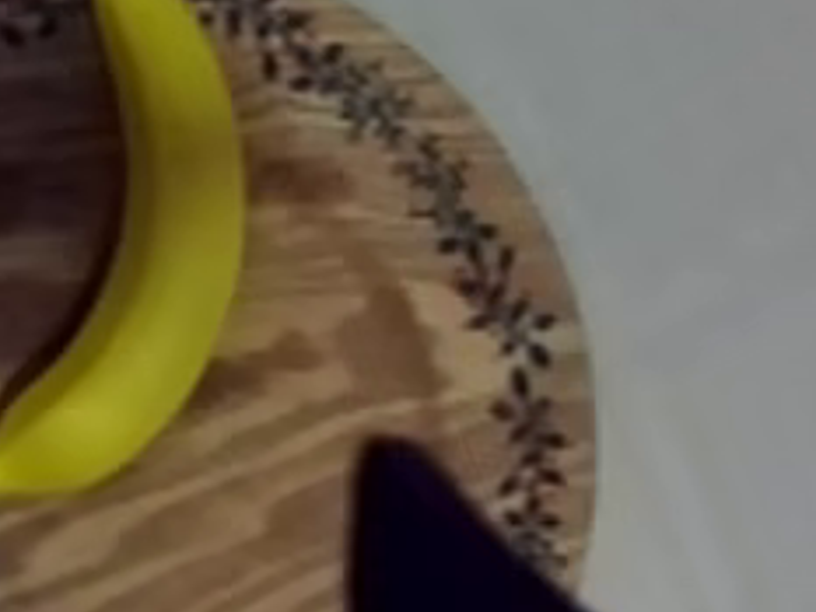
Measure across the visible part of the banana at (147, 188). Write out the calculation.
Real size ≈ 12.6 cm
Opposite edges: (74, 492), (191, 6)
Apparent size = √((191 - 74)² + (492 - 6)²) = 500 px
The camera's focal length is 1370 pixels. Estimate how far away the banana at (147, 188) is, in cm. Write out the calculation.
Distance from the camera = focal length · real size / apparent size = 1370 · 12.6 / 500 = 34.5 cm
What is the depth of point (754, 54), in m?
0.418
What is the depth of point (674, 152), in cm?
41.0
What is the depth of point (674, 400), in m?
0.410
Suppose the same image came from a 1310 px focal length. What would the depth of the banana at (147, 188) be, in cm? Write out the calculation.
Distance from the camera = focal length · real size / apparent size = 1310 · 12.6 / 500 = 33.0 cm
